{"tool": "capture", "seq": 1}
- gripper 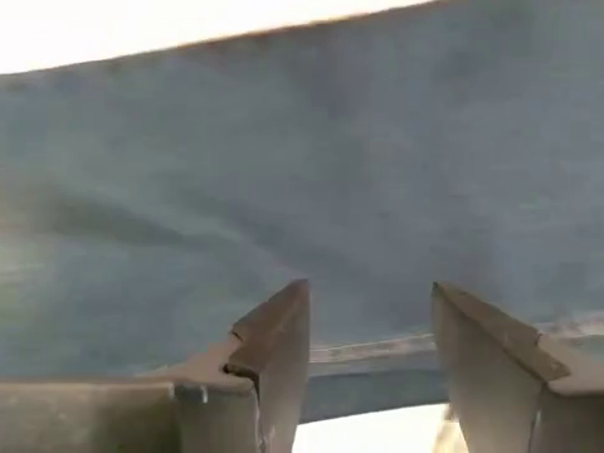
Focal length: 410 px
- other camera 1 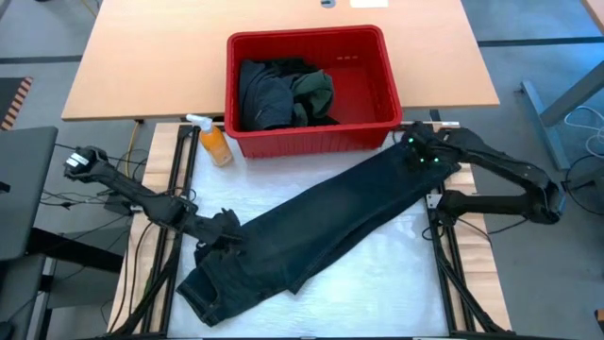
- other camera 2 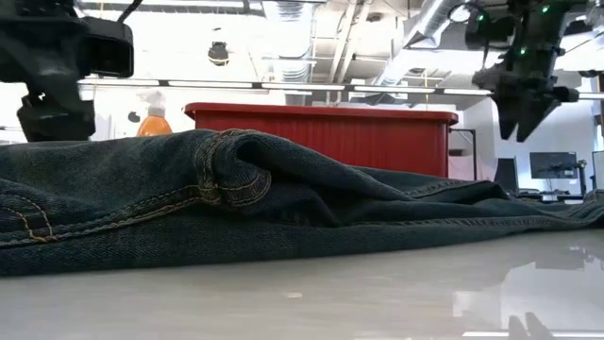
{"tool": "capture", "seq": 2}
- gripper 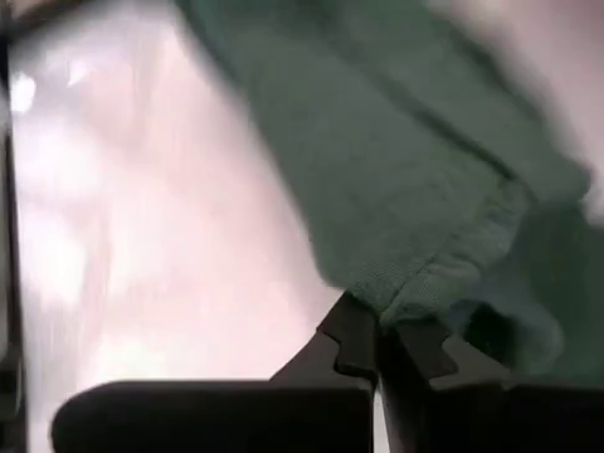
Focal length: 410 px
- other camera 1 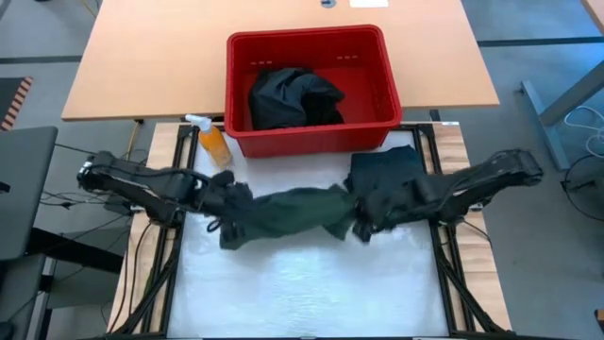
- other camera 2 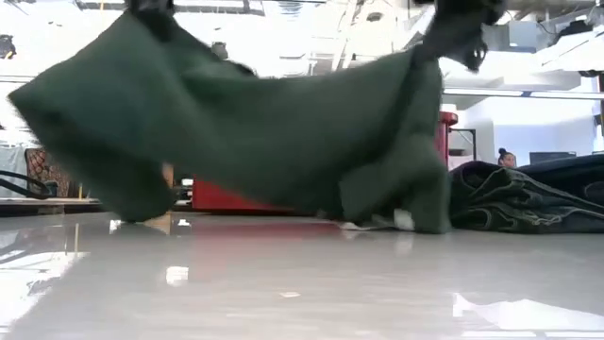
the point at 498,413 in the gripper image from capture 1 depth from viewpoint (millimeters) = 69
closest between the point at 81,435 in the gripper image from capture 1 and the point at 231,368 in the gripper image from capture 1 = point at 81,435 in the gripper image from capture 1
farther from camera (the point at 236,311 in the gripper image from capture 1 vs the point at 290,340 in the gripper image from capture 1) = point at 236,311 in the gripper image from capture 1
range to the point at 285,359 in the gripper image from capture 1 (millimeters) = 78
